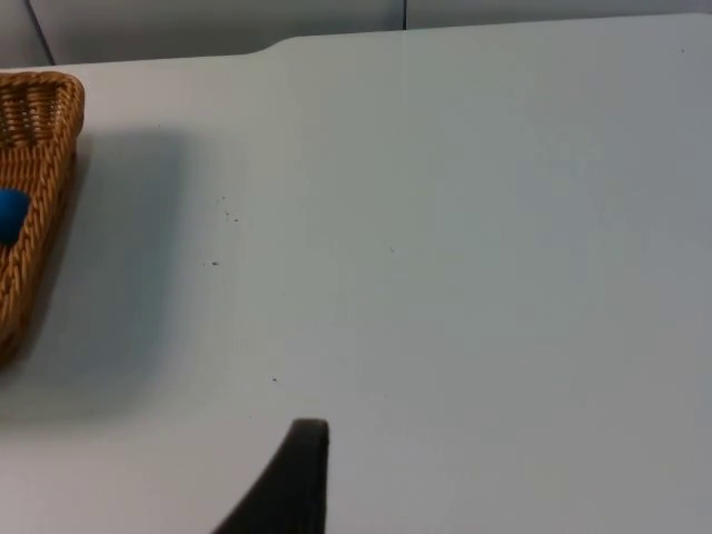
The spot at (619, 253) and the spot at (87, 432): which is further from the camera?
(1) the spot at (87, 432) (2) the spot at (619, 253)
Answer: (2)
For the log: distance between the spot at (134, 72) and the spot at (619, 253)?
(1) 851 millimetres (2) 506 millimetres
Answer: (2)
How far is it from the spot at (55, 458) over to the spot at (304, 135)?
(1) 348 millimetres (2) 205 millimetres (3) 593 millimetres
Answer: (1)
